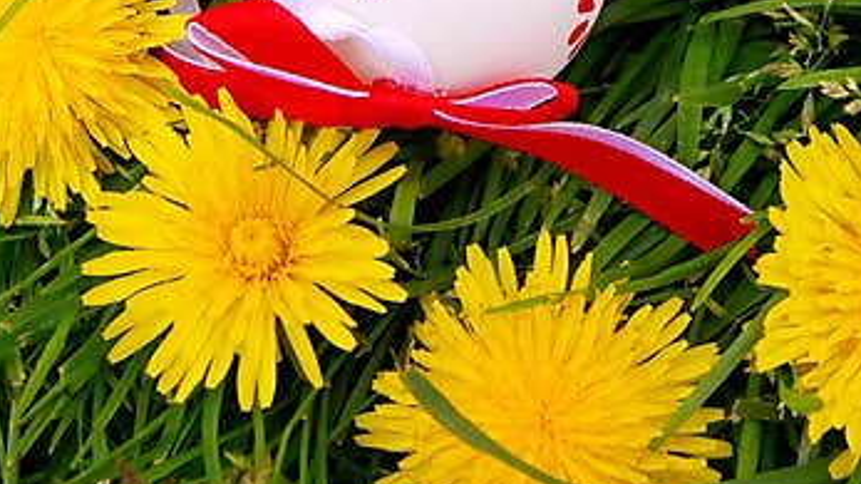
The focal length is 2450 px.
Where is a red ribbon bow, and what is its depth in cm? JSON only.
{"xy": [490, 112], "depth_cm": 29.2}
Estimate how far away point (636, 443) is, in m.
0.293
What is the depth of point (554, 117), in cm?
30.1
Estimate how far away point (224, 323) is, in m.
0.295
